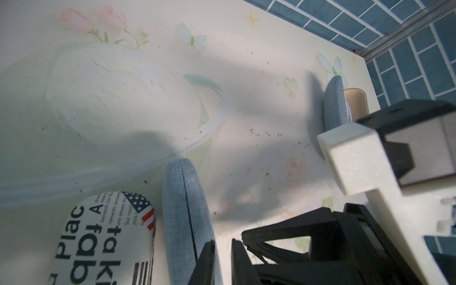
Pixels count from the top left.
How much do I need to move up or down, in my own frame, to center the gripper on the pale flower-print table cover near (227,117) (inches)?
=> That's 1.1 inches up, gripper frame.
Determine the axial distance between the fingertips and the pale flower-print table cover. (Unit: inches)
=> 6.1 inches forward.
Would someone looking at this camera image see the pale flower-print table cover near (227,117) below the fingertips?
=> No.
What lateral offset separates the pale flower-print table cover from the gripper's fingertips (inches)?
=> About 0.2 inches right, I think.
